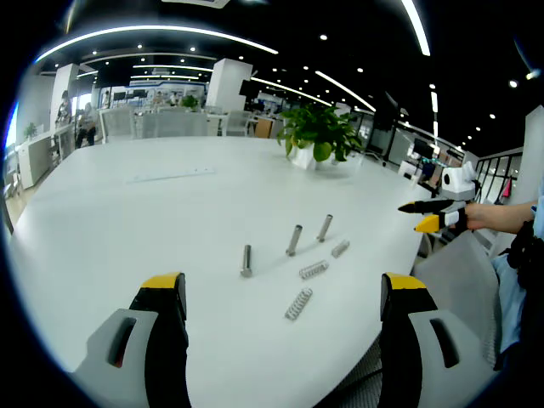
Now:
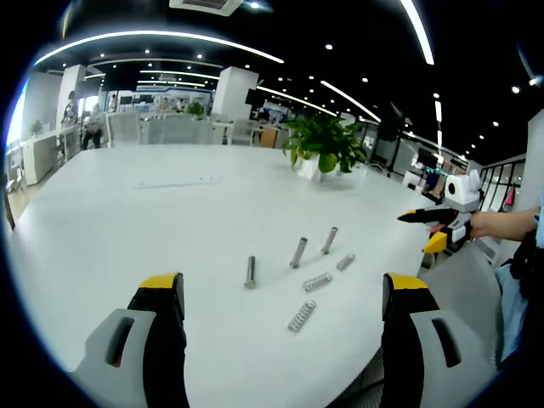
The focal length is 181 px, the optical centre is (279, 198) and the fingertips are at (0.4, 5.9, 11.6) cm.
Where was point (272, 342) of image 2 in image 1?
[269, 331]
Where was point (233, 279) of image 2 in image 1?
[229, 268]
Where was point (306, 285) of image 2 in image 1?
[302, 272]
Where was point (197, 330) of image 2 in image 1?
[196, 320]
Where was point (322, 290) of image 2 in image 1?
[318, 277]
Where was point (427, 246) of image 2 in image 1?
[419, 225]
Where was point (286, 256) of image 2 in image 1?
[282, 244]
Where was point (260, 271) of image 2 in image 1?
[256, 259]
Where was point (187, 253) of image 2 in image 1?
[184, 245]
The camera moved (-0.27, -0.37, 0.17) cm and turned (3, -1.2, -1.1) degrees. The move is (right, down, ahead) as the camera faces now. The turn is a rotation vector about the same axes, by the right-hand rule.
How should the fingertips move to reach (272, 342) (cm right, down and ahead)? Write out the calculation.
In image 1: (269, 331)
Lens distortion: too large to triangulate
Depth ≈ 15.9 cm
Right of the camera ≈ -0.9 cm
Down from the camera ≈ 16.7 cm
From the fingertips = (right, down, depth) - fingertips = (-0.9, 16.7, 15.9) - (0.4, 5.9, 11.6) = (-1.3, 10.8, 4.3) cm
If I closed now, would that point be between the fingertips? no
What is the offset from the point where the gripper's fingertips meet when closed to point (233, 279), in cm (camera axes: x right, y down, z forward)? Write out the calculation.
In image 1: (229, 268)
Lens distortion: small
Without the rotation = (229, 268) rotated by (-3, 1.2, 1.1) degrees = (231, 278)
Shift in x = 231 - 233 = -2 px, too small to triangulate
Depth ≈ 23.7 cm
Right of the camera ≈ -6.8 cm
Down from the camera ≈ 11.8 cm
From the fingertips = (right, down, depth) - fingertips = (-6.8, 11.8, 23.7) - (0.4, 5.9, 11.6) = (-7.2, 5.9, 12.1) cm
If I closed now, would that point be between the fingertips? no
